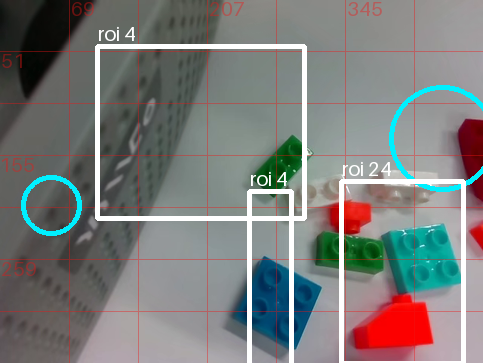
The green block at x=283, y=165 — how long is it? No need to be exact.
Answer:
32 millimetres.
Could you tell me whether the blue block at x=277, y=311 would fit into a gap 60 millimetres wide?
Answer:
Yes.
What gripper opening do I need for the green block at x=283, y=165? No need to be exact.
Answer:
16 millimetres.
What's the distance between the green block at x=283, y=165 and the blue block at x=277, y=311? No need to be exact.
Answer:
72 millimetres.
